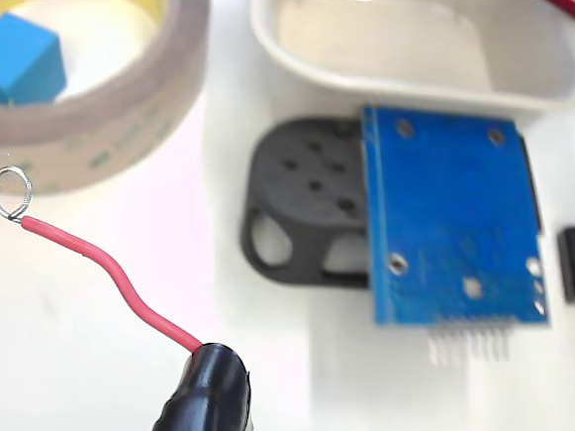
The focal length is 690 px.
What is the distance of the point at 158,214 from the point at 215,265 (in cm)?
4.4

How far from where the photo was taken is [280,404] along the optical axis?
13.13 inches

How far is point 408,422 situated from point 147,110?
21.4cm

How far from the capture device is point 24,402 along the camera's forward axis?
1.030 feet

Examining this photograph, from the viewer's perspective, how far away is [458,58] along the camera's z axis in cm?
45.7

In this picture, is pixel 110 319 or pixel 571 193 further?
pixel 571 193

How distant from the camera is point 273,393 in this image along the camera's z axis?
33.6cm

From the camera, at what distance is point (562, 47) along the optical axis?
36.3cm

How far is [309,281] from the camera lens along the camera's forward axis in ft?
1.174

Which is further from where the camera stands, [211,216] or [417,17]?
[417,17]

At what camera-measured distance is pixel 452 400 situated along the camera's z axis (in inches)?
13.57

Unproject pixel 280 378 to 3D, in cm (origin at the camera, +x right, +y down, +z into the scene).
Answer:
(-0.4, 8.3, 34.0)

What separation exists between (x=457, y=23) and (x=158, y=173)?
0.248 meters

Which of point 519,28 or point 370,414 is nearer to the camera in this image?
point 370,414

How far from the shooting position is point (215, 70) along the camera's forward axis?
0.432 metres

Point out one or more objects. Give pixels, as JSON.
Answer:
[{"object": "red wire", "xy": [109, 272]}, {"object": "small ring", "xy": [11, 193]}]

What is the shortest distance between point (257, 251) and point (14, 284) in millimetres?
137

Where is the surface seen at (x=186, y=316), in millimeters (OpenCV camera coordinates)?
(-53, 52, 350)
